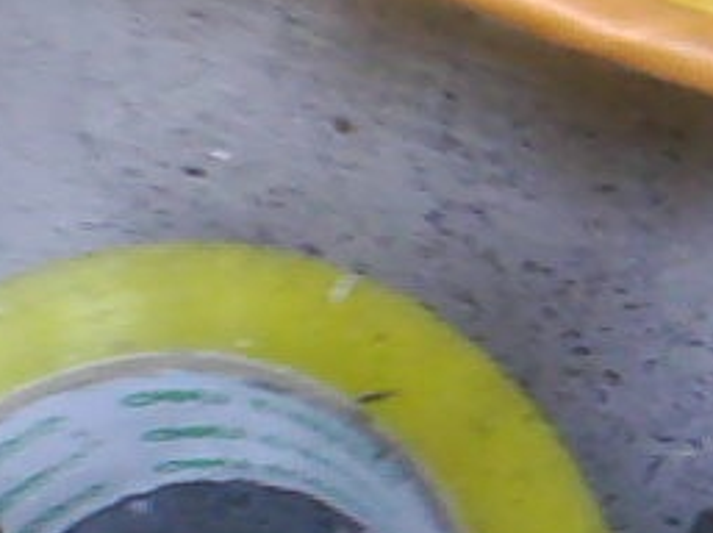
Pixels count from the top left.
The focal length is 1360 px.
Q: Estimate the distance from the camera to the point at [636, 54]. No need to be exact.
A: 17 cm
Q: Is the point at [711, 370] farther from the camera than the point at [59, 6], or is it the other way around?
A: the point at [59, 6]
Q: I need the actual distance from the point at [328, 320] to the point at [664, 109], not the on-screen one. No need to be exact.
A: 9 cm
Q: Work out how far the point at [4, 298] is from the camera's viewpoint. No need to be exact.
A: 17 cm
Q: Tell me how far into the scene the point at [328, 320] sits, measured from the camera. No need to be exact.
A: 17 cm
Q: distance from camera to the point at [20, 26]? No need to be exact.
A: 25 cm
